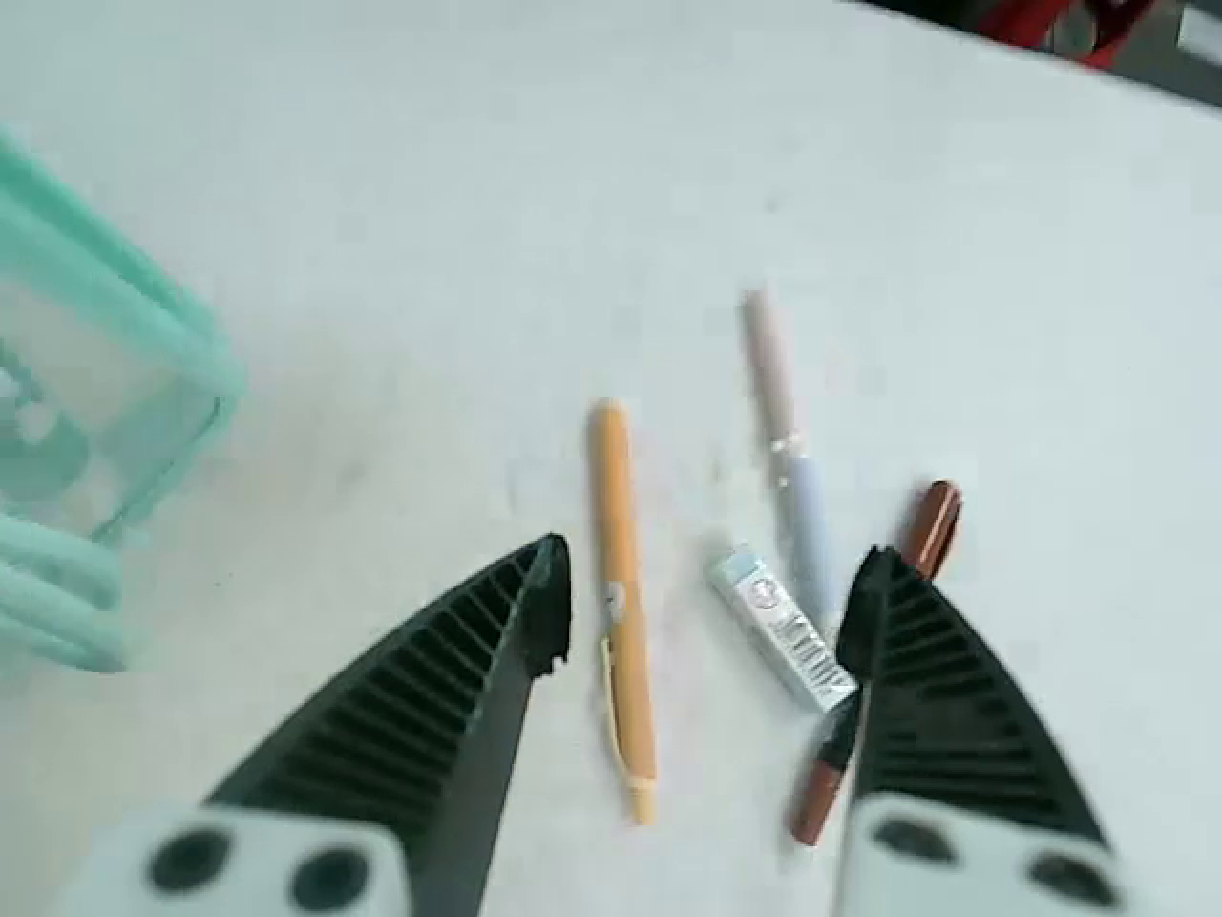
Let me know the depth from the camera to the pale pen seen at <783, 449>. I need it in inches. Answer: 13.2 in
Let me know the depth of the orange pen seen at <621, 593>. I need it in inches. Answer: 11.9 in
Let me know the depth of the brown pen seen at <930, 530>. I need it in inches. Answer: 13.0 in
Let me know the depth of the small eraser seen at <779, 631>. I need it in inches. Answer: 11.7 in
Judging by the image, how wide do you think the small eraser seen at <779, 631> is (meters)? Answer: 0.020 m
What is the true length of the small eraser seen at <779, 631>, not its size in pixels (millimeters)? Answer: 67 mm
